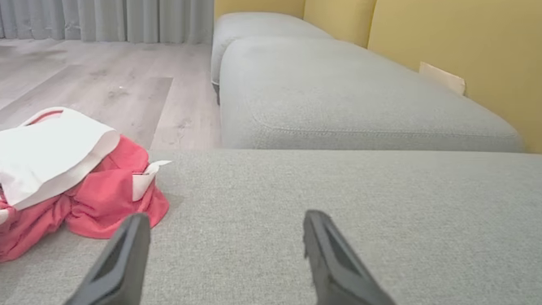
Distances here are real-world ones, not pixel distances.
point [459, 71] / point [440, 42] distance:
143 millimeters.
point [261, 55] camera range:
1264 millimeters.
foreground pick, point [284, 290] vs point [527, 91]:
Point [284, 290].
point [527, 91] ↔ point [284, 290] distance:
838 millimeters.
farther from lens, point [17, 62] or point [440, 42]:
Point [17, 62].
